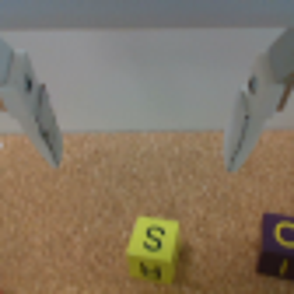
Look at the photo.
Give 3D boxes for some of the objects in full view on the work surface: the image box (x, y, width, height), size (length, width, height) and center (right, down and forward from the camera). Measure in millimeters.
1. yellow letter cube: [126, 217, 52, 67], [36, 35, 35], [6, 82, 290] mm

